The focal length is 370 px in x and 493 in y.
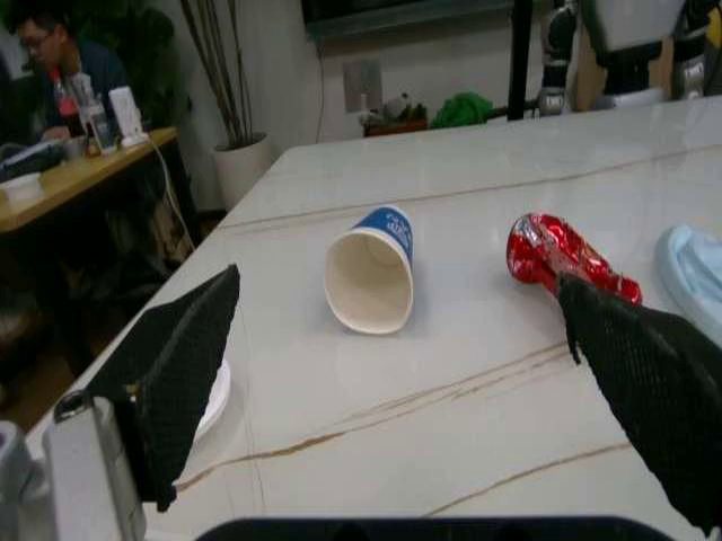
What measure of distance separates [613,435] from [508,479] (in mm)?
81

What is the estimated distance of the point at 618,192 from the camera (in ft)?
1.660

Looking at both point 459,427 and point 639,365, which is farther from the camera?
point 459,427

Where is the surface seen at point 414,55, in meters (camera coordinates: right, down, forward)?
(0.346, -0.989, 2.249)

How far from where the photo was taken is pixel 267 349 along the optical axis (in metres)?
0.364

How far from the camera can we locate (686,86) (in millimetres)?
863

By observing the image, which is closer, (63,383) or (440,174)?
(440,174)

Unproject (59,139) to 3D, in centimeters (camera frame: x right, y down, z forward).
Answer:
(-120.1, -38.6, 143.6)

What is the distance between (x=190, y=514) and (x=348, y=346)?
0.166 metres

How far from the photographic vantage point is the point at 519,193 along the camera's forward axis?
0.547 metres

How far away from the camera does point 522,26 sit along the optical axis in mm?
1463

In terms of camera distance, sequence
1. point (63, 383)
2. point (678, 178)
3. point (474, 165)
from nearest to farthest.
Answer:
1. point (678, 178)
2. point (474, 165)
3. point (63, 383)

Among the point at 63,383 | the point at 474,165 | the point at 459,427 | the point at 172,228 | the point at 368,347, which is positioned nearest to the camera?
the point at 459,427

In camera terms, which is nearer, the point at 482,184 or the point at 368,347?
the point at 368,347

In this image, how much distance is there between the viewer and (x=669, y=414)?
0.076 m

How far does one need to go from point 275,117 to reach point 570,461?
255.5 centimetres

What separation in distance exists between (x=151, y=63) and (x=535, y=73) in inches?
92.34

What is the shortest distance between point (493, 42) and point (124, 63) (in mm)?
2169

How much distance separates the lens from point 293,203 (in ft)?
2.103

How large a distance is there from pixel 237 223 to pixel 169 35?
2.140 metres

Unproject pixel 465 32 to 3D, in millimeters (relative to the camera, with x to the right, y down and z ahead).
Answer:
(636, -1057, 2159)

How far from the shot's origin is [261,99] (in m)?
2.502

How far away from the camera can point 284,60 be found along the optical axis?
94.08 inches
